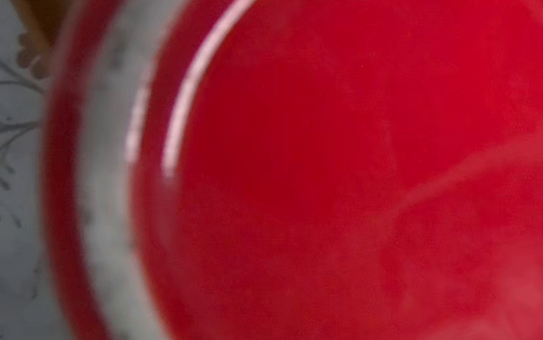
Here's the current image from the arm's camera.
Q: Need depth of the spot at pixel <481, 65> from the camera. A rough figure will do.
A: Approximately 5 centimeters.
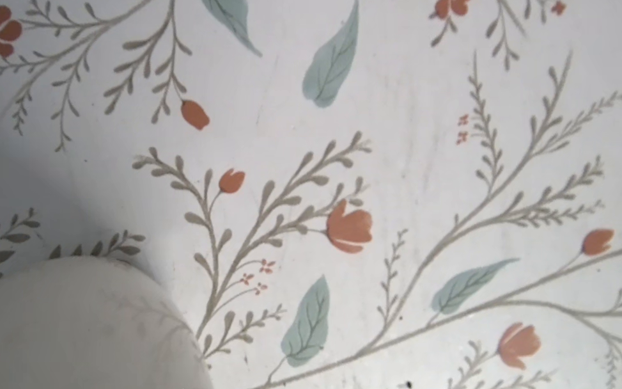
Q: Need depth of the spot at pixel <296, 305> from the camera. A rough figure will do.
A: Approximately 15 centimeters.
